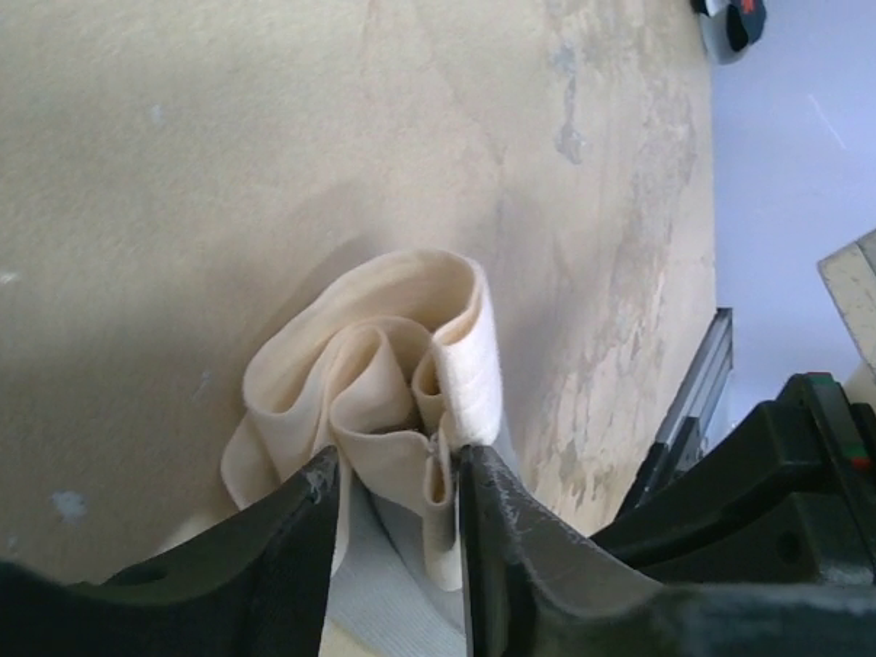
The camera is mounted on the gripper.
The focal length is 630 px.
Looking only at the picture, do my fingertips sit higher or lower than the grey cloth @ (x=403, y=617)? higher
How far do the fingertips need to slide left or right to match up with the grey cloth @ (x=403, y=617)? 0.6 centimeters left
